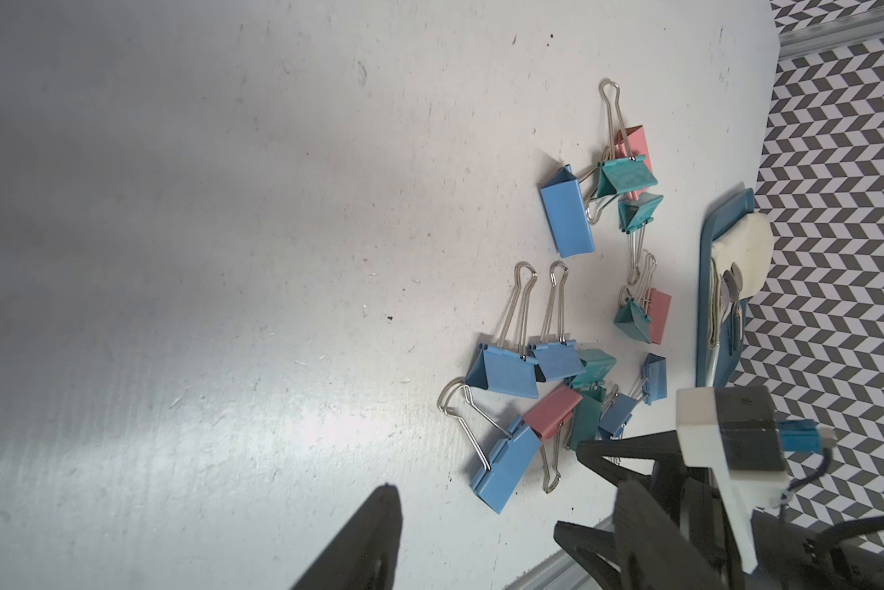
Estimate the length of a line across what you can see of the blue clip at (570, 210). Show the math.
True size ≈ 2.6 cm
Opposite edges: (547, 217), (585, 207)
Size in pixels = √((585 - 547)² + (217 - 207)²) = 39 px
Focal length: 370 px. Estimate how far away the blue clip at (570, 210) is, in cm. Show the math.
Distance from the camera = focal length × true size / size in pixels = 370 × 2.6 / 39 = 24.7 cm
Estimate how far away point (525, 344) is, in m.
0.259
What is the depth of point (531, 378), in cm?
24.8
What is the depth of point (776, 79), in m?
0.719
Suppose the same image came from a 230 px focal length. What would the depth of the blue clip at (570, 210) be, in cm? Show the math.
Distance from the camera = focal length × true size / size in pixels = 230 × 2.6 / 39 = 15.3 cm
